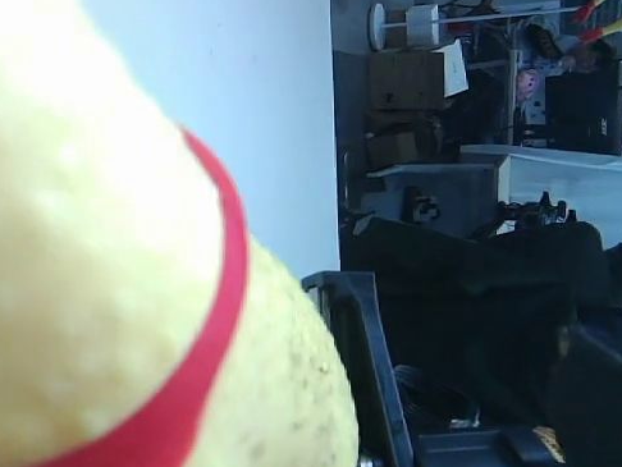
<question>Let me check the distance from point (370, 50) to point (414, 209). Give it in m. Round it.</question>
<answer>0.9</answer>
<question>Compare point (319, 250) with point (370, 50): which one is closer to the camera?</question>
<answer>point (319, 250)</answer>
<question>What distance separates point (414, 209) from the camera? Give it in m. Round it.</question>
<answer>3.4</answer>
